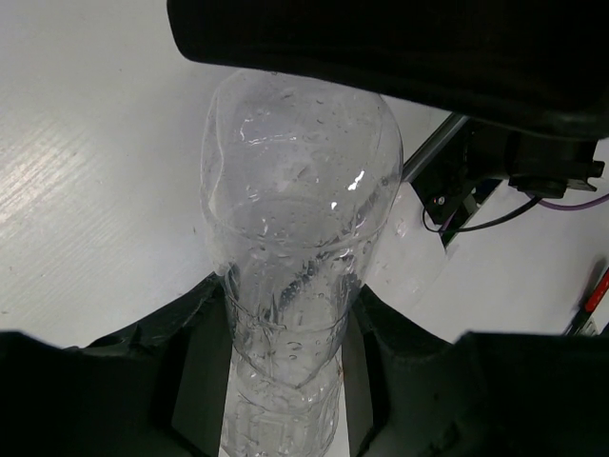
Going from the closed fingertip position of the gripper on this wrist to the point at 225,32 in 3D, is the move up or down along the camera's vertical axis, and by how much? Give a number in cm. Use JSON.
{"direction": "up", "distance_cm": 5.4}

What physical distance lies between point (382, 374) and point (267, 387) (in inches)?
3.76

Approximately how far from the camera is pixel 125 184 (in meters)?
0.29

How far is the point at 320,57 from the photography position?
66 millimetres

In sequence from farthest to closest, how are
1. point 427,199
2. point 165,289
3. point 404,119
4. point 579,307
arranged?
point 579,307 > point 427,199 > point 404,119 > point 165,289

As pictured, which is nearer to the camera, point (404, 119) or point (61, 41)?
point (61, 41)

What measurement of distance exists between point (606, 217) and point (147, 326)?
2.637 feet

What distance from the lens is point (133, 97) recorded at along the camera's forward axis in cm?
27.9

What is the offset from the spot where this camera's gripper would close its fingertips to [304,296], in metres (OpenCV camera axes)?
(0.006, 0.007, -0.015)

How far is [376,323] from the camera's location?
8.9 centimetres

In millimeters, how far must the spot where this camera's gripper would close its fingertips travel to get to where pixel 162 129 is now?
203

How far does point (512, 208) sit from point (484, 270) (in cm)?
9.7

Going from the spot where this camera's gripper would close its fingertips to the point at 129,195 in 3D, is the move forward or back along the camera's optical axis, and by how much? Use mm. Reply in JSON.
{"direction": "forward", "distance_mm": 142}

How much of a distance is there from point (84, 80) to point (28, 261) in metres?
0.14

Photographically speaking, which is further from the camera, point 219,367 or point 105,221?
point 105,221

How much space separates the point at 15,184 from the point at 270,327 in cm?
23.4

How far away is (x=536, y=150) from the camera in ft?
1.16

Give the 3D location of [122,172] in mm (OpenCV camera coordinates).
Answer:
(-140, -46, 286)

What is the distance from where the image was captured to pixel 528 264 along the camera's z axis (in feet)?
1.88

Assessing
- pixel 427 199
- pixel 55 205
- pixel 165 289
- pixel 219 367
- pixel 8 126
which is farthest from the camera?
pixel 427 199

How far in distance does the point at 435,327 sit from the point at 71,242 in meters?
0.43

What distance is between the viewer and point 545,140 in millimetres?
346

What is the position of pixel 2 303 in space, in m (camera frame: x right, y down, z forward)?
(-0.217, 0.051, 0.266)

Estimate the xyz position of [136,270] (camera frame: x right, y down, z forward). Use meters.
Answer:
(-0.138, 0.032, 0.305)

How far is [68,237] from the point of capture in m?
0.28

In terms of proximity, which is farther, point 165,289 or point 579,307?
point 579,307

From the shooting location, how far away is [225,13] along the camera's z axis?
0.07 m
